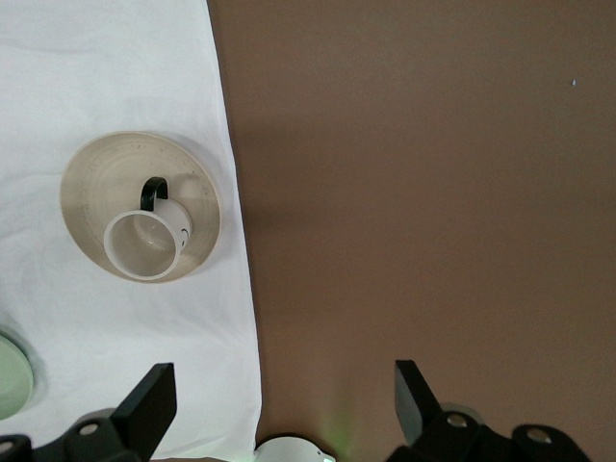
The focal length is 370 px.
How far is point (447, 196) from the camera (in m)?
0.55
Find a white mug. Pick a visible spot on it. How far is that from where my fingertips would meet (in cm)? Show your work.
Where the fingertips would meet: pixel (285, 368), depth ≈ 16.4 cm
White mug: pixel (144, 241), depth ≈ 56.0 cm
Ahead = object depth - fingertip depth = 56.0 - 16.4 = 39.6 cm
Right of the fingertips ≈ -23.9 cm
Down from the fingertips ≈ -4.7 cm
Straight-line distance = √(ahead² + right² + down²) = √(39.6² + (-23.9)² + (-4.7)²) = 46.5 cm
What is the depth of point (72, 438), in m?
0.10
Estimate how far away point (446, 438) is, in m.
0.10
